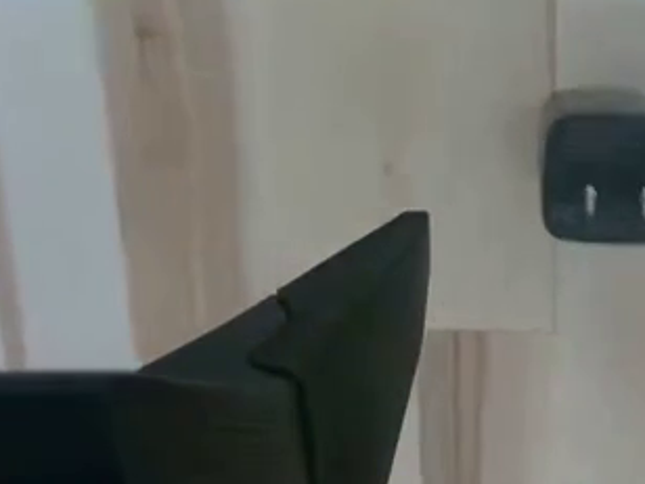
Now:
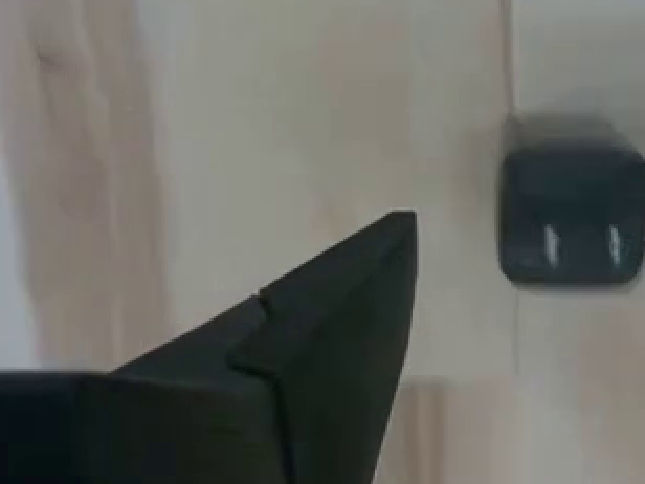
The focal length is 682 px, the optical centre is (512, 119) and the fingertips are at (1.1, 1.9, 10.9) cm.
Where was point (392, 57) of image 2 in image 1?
[447, 35]
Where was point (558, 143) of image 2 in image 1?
[594, 109]
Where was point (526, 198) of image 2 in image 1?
[566, 162]
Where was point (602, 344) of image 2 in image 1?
[632, 297]
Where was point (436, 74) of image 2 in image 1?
[486, 50]
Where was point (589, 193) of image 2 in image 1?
[623, 155]
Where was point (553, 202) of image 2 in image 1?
[591, 164]
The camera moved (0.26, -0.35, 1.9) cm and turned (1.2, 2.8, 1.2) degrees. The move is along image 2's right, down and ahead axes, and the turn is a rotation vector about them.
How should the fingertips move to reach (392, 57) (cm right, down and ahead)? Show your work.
Match in image 1: (447, 35)
Lens distortion: small
Corrected for the turn = (447, 35) rotated by (-1.2, -2.8, -1.2) degrees = (412, 51)
Disparity in x = 412 − 392 = 20 px
Pixels from centre = 412 − 512 = -100 px
Depth = (focal length × move right − pixels from centre × move ahead) ÷ disparity = (682 × 0.26 − (-100) × 1.9) ÷ 20 = (177.32 − (-190)) ÷ 20 = 367.32 ÷ 20 = 18.4 cm
Right of the camera = (x − centre x) × depth ÷ focal length = (392 − 512) × 18.4 ÷ 682 = -3.2 cm
Down from the camera = (y − centre y) × depth ÷ focal length = (57 − 119) × 18.4 ÷ 682 = -1.7 cm
From the fingertips = (right, down, depth) − fingertips = (-3.2, -1.7, 18.4) − (1.1, 1.9, 10.9) = (-4.3, -3.6, 7.5) cm
Between the fingers? no
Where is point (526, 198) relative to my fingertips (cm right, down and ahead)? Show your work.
Match in image 1: (566, 162)
Lens distortion: small
Corrected for the turn = (566, 162) rotated by (-1.2, -2.8, -1.2) degrees = (534, 175)
Disparity in y = 175 − 198 = -23 px
Pixels from centre = 175 − 119 = 56 px
Depth = (focal length × move down − pixels from centre × move ahead) ÷ disparity = (682 × (-0.35) − 56 × 1.9) ÷ (-23) = (-238.7 − 106.4) ÷ (-23) = -345.1 ÷ (-23) = 15.0 cm
Right of the camera = (x − centre x) × depth ÷ focal length = (526 − 512) × 15.0 ÷ 682 = 0.3 cm
Down from the camera = (y − centre y) × depth ÷ focal length = (198 − 119) × 15.0 ÷ 682 = 1.7 cm
From the fingertips = (right, down, depth) − fingertips = (0.3, 1.7, 15.0) − (1.1, 1.9, 10.9) = (-0.8, -0.2, 4.1) cm
Between the fingers? no
